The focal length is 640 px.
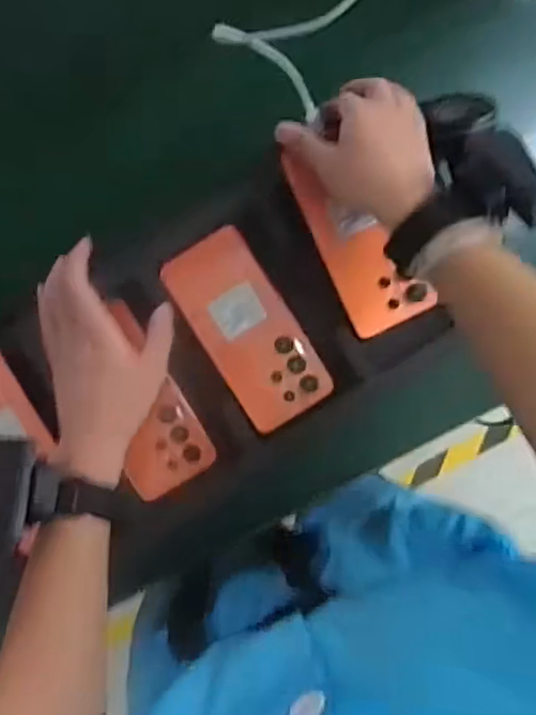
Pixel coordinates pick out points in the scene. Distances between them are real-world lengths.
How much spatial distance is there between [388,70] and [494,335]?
0.43m

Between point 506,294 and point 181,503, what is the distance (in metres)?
0.32

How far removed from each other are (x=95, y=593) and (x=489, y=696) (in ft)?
0.78

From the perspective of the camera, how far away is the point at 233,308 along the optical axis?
1.819 feet

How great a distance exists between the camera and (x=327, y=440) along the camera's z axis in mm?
608

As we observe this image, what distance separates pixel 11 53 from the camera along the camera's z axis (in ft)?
1.64

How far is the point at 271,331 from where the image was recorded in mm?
558

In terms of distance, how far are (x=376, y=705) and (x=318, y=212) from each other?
381 millimetres

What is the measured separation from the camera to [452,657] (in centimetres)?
30.3

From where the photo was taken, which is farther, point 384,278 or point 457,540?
point 384,278

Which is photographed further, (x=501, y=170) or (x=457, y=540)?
(x=457, y=540)

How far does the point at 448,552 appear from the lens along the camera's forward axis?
476mm

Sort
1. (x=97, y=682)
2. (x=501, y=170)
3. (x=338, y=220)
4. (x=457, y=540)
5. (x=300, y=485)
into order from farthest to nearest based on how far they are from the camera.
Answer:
(x=300, y=485), (x=338, y=220), (x=457, y=540), (x=501, y=170), (x=97, y=682)

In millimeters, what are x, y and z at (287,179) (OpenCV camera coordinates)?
(13, -148, 546)

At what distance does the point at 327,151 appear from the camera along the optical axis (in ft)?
1.59

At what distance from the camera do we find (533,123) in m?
0.72

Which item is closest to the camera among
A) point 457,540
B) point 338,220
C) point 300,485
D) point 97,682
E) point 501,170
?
point 97,682

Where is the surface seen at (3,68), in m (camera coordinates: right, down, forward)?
(-0.212, -0.229, 0.498)

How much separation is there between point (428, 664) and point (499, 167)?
29.4 centimetres

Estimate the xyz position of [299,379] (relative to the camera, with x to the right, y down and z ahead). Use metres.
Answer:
(0.024, 0.020, 0.559)

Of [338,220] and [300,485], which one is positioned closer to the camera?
[338,220]

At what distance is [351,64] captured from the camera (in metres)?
0.72

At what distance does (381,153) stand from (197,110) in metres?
0.19
